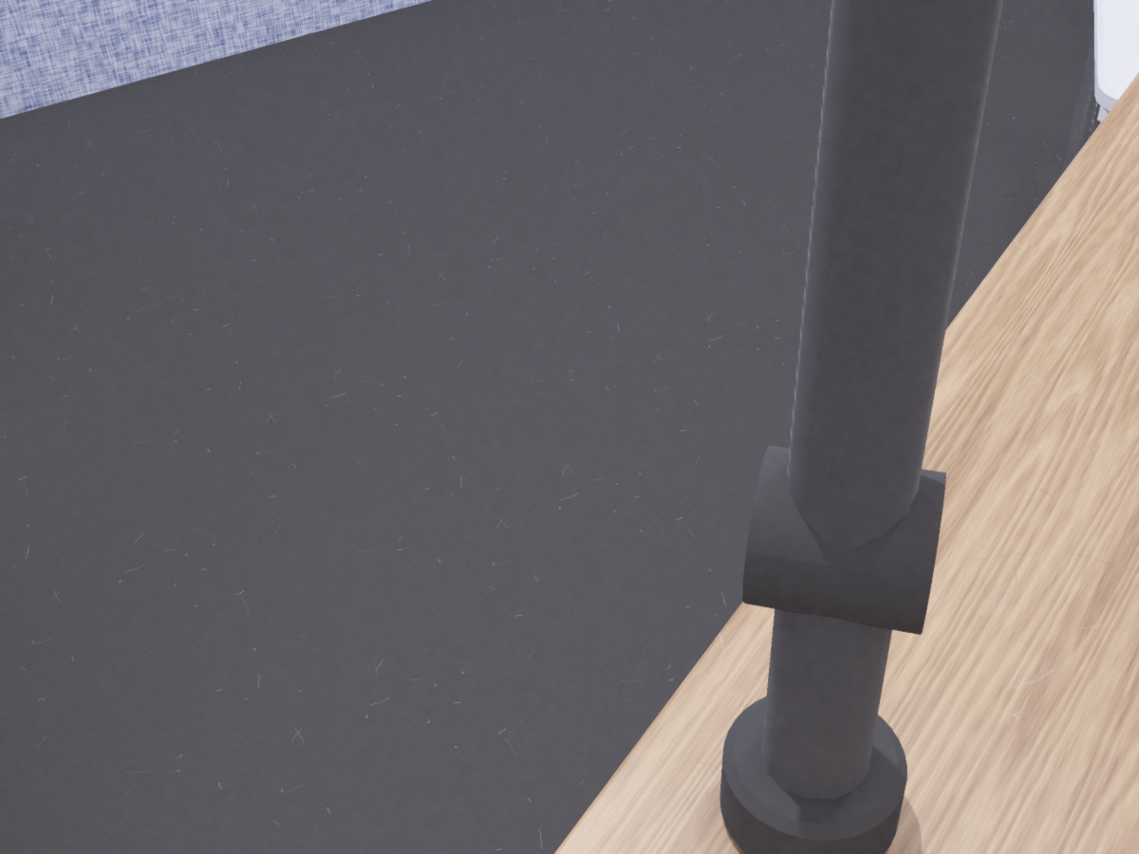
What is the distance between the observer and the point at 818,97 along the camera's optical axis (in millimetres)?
2693

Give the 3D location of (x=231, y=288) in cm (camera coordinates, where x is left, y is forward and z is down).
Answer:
(52.6, 229.4, -21.5)

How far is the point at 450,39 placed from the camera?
9.544ft

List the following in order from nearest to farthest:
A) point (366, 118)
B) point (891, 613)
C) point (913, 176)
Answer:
point (913, 176)
point (891, 613)
point (366, 118)

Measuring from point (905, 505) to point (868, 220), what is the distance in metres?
0.106

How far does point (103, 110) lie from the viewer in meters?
2.733

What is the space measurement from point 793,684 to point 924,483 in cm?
8.9

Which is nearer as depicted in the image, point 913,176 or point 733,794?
point 913,176

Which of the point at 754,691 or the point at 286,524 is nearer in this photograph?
the point at 754,691

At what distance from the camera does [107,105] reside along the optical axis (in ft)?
9.011

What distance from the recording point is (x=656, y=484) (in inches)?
76.15

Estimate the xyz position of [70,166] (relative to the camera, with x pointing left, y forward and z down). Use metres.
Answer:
(0.874, 2.585, -0.457)

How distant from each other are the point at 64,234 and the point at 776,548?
219.2cm

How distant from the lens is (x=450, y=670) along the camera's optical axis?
1.709 meters

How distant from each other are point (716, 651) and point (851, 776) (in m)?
0.113

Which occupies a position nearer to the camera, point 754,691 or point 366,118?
point 754,691

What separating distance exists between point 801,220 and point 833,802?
193.9 cm

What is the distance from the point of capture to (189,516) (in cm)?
191.4

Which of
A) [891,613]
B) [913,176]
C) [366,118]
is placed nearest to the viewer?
[913,176]

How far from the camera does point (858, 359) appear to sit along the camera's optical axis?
0.402m

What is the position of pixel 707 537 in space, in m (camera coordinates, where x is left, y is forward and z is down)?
(-0.174, 1.858, 0.139)

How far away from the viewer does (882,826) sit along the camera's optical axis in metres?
0.532

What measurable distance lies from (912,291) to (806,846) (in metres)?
0.234
